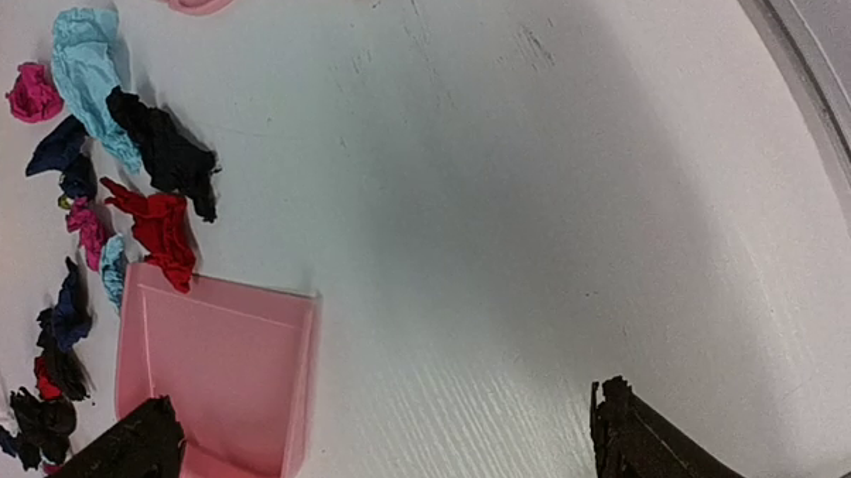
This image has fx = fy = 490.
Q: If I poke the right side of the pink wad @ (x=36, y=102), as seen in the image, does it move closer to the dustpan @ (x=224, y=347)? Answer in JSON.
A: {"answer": "no"}
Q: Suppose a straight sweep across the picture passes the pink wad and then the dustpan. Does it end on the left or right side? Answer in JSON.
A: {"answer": "right"}
